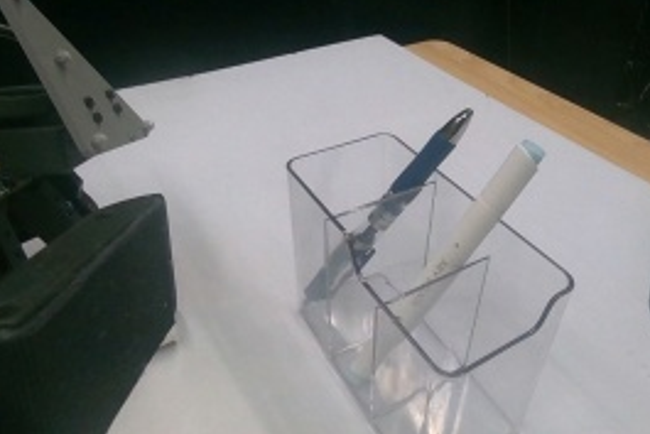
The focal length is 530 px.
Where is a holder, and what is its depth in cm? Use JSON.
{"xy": [440, 386], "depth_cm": 17.9}
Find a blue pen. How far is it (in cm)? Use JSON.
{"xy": [437, 150], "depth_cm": 24.1}
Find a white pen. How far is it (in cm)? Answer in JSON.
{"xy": [516, 172], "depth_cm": 20.4}
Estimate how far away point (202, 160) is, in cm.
43.9
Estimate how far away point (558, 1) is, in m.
1.554
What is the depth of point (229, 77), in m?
0.574
